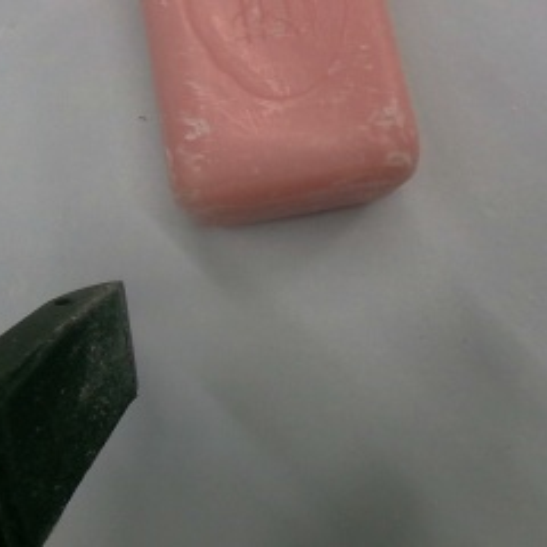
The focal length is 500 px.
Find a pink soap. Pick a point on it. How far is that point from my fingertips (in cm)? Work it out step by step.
Where the fingertips would meet: at (375, 302), depth ~ 11.2 cm
Pink soap: at (281, 96), depth ~ 9.6 cm
Ahead = object depth - fingertip depth = 9.6 - 11.2 = -1.6 cm
Right of the fingertips ~ -1.9 cm
Down from the fingertips ~ -4.1 cm
Distance = sqrt(ahead**2 + right**2 + down**2) = sqrt((-1.6)**2 + (-1.9)**2 + (-4.1)**2) = 4.8 cm
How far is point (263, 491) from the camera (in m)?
0.110
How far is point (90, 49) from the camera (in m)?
0.122
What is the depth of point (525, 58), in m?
0.133
